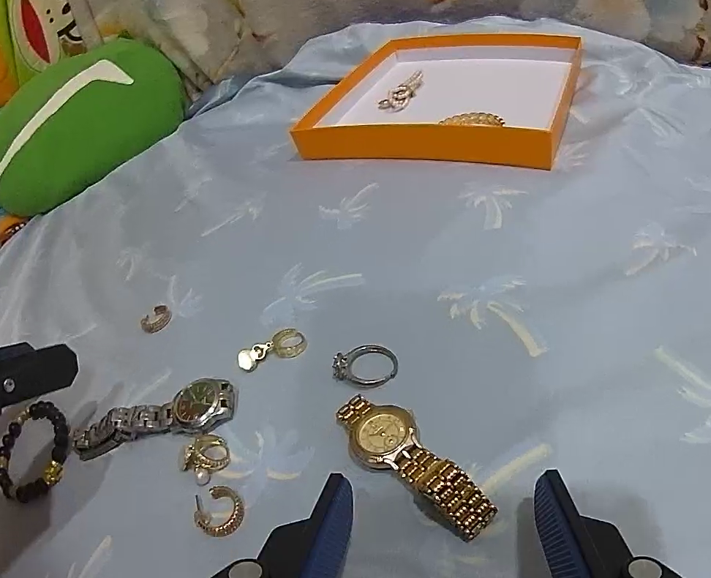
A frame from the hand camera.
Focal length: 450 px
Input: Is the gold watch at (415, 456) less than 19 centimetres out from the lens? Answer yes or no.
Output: yes
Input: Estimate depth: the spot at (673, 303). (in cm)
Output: Depth: 16.0 centimetres.
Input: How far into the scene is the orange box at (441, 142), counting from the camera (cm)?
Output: Maybe 30.1 centimetres.
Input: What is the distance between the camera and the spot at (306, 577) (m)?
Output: 0.071 metres or so.
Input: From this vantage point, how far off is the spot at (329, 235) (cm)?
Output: It's about 26.1 centimetres away.
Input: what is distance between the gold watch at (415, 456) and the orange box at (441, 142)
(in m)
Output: Approximately 0.232 metres.
